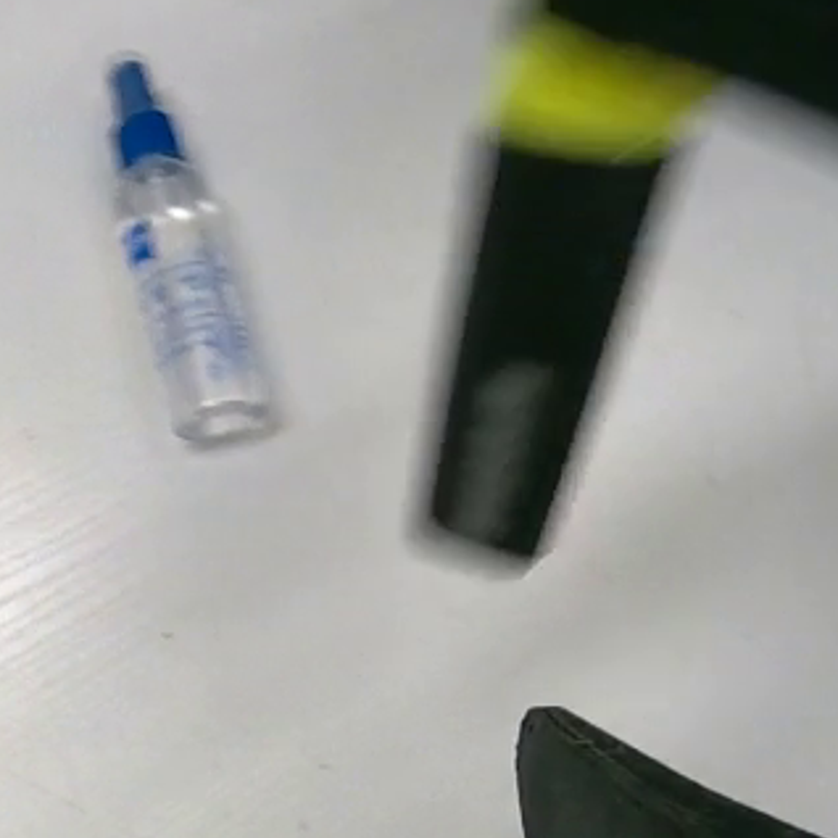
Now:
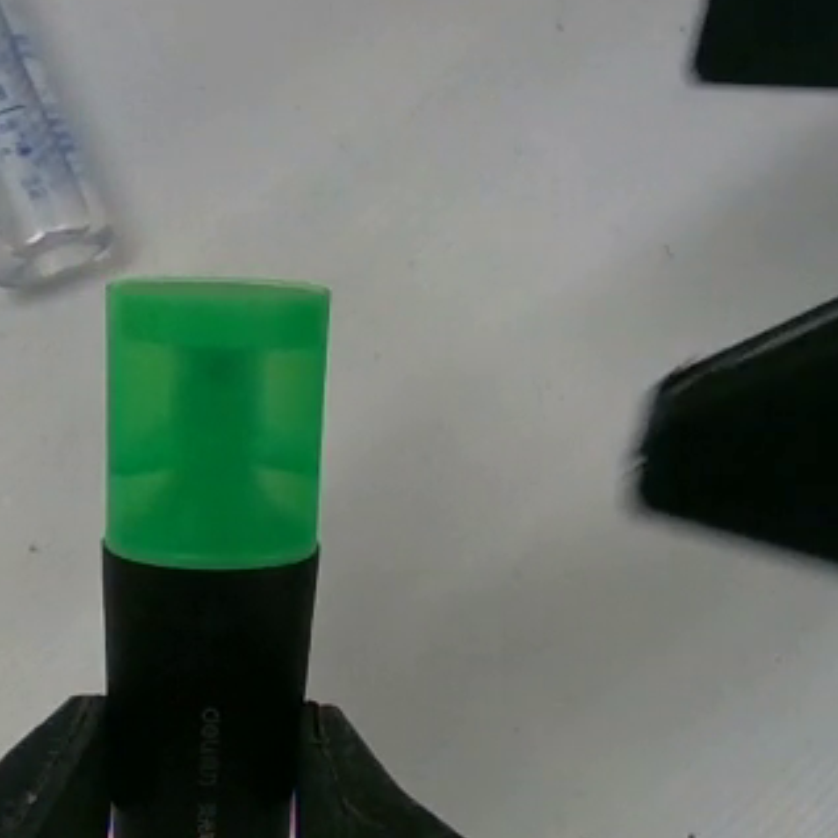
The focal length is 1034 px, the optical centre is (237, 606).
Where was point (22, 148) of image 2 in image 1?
[211, 342]
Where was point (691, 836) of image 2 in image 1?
out of view
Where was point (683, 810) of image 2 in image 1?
out of view
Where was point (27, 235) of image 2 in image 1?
[205, 401]
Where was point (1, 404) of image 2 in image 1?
[163, 523]
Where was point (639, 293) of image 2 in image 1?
[683, 507]
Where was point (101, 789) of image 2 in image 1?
on the gripper
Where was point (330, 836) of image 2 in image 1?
on the gripper
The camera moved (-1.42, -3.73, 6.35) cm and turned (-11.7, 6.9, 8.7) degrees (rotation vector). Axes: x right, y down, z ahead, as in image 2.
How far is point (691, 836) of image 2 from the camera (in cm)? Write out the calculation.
Same point in image 1: out of view, so can't triangulate
Estimated depth ≈ 29.6 cm
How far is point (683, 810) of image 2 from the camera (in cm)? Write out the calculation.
Same point in image 1: out of view, so can't triangulate
Estimated depth ≈ 29.5 cm
